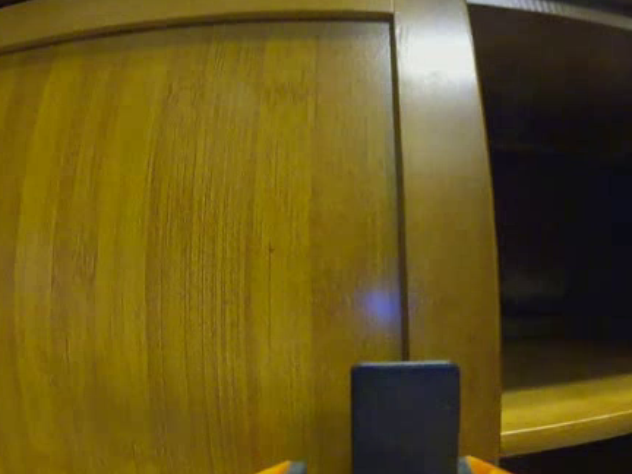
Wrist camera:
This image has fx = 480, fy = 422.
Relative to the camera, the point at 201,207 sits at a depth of 16.6 centimeters.
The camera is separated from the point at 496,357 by 15.3 centimeters.
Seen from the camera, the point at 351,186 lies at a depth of 16.6 centimeters.
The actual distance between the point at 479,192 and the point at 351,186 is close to 4.7 centimeters.
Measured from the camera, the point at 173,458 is 15.2 centimeters away.
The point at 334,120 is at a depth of 16.9 centimeters.
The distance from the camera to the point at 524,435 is 16.6 centimeters.
